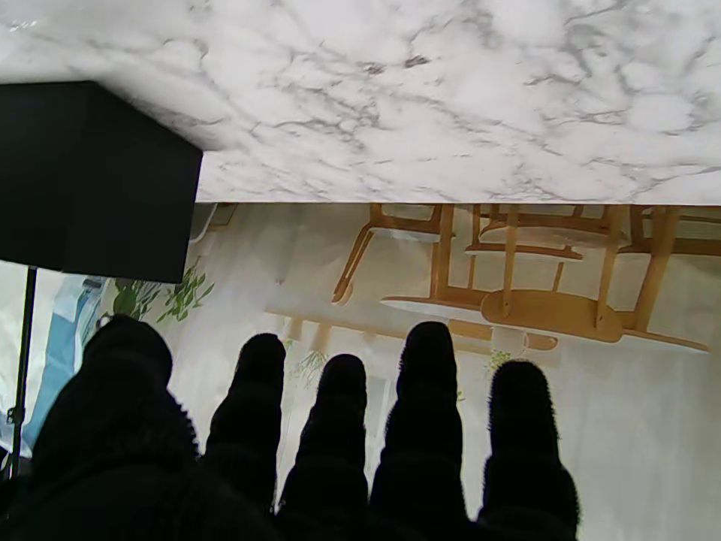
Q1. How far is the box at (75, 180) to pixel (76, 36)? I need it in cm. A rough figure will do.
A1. 12cm or so.

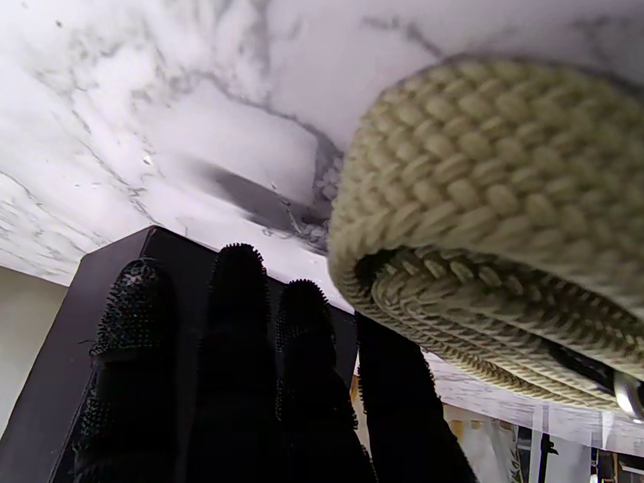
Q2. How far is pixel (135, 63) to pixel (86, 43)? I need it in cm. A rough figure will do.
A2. 1cm or so.

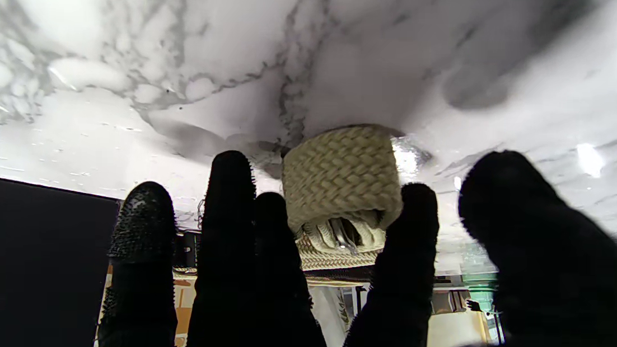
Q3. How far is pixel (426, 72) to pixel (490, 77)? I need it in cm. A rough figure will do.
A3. 2cm or so.

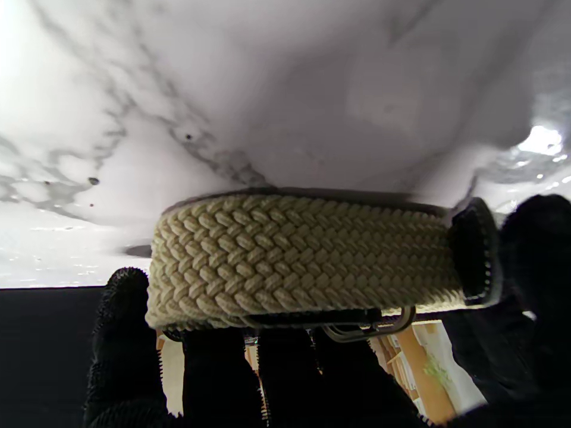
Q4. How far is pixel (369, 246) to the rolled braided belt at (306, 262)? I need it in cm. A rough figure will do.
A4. 2cm or so.

